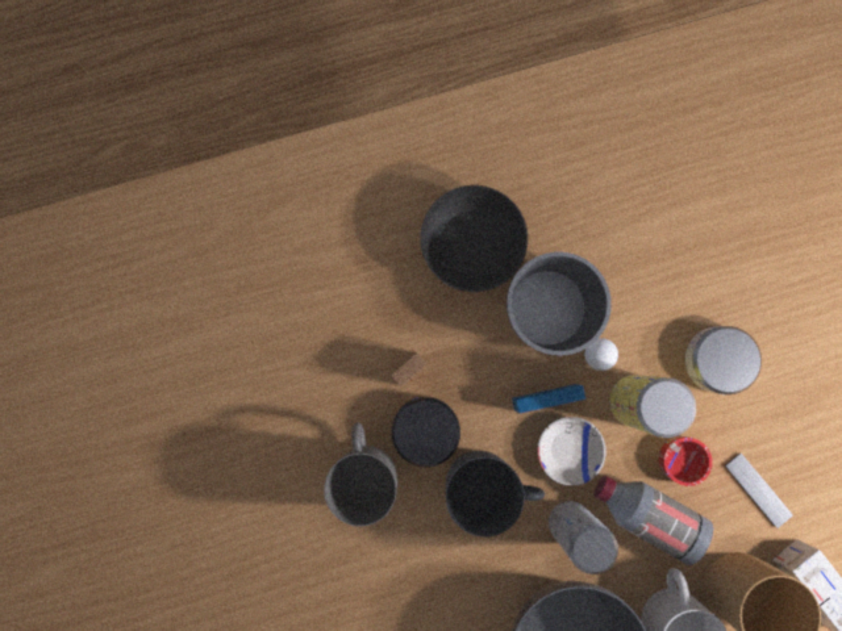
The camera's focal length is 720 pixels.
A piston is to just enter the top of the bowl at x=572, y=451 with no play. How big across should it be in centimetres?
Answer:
7.9
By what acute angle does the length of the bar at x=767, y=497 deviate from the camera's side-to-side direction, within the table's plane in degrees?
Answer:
51
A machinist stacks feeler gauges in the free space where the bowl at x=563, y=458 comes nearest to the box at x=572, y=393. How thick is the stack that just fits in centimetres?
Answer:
1.9
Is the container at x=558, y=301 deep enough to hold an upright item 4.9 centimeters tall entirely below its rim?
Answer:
Yes
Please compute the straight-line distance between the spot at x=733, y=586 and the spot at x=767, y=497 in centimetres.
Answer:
13.4
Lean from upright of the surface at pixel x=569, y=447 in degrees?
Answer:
90
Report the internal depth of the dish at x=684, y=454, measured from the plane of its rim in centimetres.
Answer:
2.1
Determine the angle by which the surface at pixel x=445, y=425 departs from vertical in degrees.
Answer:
90
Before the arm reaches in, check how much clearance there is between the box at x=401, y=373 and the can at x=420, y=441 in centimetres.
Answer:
2.1
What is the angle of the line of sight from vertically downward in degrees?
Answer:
3
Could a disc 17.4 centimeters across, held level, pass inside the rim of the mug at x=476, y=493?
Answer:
No
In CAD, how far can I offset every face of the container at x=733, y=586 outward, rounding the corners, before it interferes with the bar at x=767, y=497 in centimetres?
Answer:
4.5
